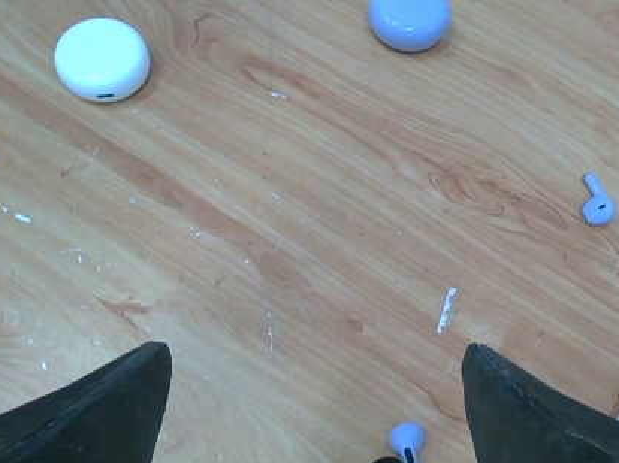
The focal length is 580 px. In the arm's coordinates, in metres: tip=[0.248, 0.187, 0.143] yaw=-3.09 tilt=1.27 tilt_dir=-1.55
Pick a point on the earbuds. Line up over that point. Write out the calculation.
Earbuds: at (410, 453)
Where the gripper would land: (295, 434)
Offset right in the image ~ 0.051 m
Offset up in the image ~ -0.010 m
Image right, in the arm's axes = (cos(yaw), sin(yaw)) = (cos(-3.09), sin(-3.09)) = (-0.999, -0.052)
Image up, in the arm's axes = (-sin(yaw), cos(yaw)) = (0.052, -0.999)
Move = offset right * image right + offset up * image up = 0.051 * (-0.999, -0.052) + (-0.010) * (0.052, -0.999) = (-0.051, 0.007) m
Target = tip + move = (0.248, 0.187) + (-0.051, 0.007) = (0.197, 0.194) m
Distance to move = sqrt((-0.051)**2 + 0.007**2) = 0.051 m
Lined up before moving (within 0.02 m)? 0.051 >= 0.02, so no
